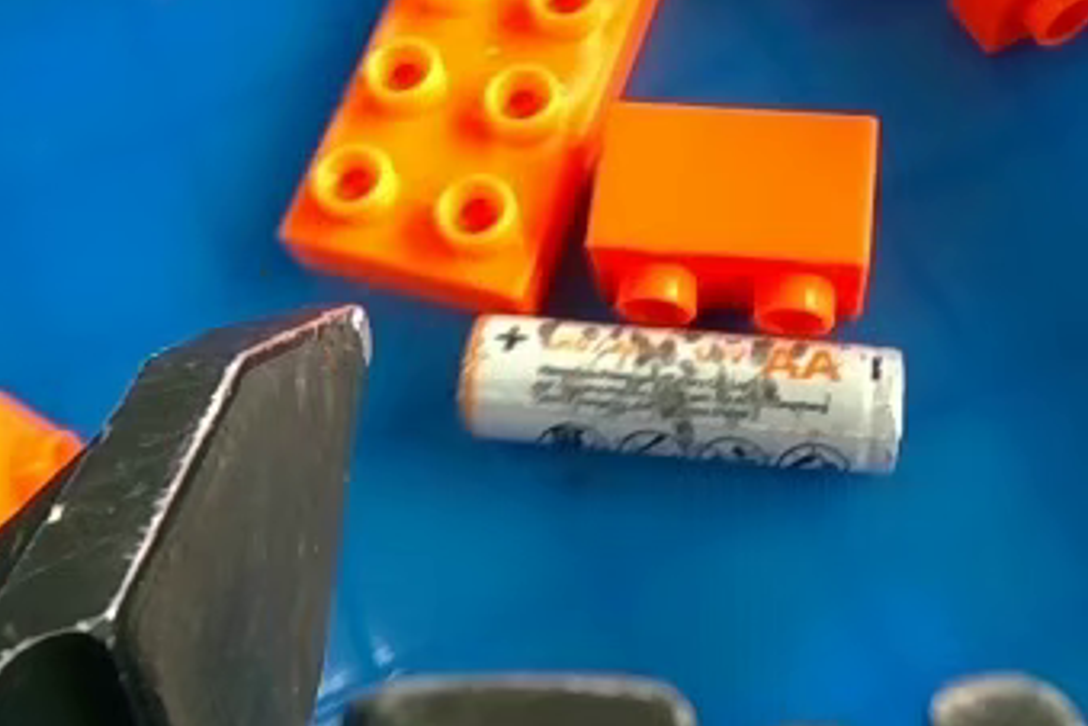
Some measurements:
the battery at (746, 399) depth from viewpoint = 5 in
longest side of the battery at (746, 399) = 2 in
the orange brick at (444, 181) distance to camera = 6 in
